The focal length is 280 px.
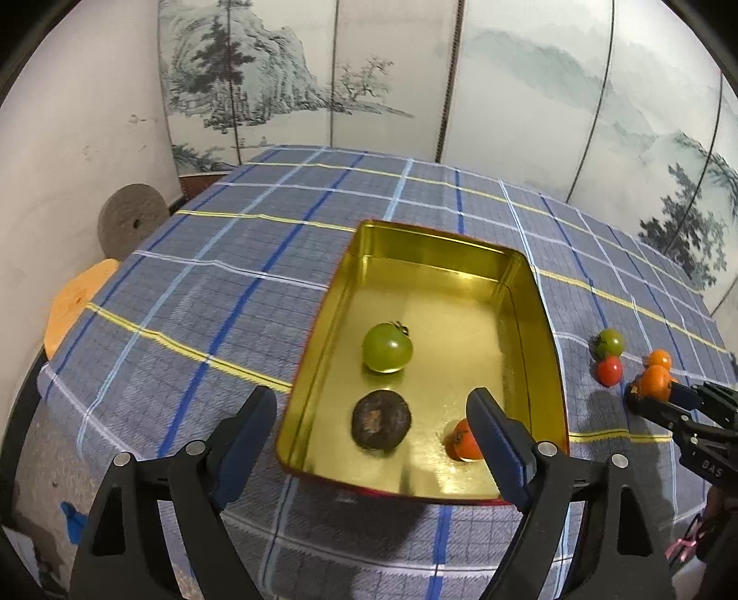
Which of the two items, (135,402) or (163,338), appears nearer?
(135,402)

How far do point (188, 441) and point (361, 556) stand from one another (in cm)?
14.6

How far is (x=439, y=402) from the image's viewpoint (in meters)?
0.203

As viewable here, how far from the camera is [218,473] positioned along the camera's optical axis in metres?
0.061

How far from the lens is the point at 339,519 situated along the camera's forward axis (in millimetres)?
143

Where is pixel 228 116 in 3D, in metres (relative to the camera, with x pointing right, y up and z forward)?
(-0.672, 0.929, 0.980)

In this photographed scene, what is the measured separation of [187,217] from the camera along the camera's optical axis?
36.4 cm

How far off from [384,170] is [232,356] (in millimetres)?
447

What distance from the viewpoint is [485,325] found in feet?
0.840

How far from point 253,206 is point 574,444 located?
49.0 cm

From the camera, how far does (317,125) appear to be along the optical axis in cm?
98.7

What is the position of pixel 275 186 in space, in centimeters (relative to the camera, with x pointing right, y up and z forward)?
(-16.2, 21.5, 43.2)

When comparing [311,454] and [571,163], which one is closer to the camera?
[311,454]

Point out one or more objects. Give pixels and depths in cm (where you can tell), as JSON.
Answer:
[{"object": "painted folding screen", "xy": [415, 93], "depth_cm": 71.1}, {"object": "round grey disc", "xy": [132, 222]}, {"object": "red tomato", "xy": [465, 440], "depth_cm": 16.1}, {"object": "green tomato", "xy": [386, 347], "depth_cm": 19.8}, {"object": "gold-lined red tin", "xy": [549, 333], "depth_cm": 19.1}, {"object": "dark wrinkled fruit", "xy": [381, 423], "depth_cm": 16.3}]

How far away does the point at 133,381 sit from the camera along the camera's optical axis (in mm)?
185

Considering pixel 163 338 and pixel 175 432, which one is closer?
pixel 175 432

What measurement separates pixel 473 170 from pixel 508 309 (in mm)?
759

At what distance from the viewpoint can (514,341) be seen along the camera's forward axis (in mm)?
245
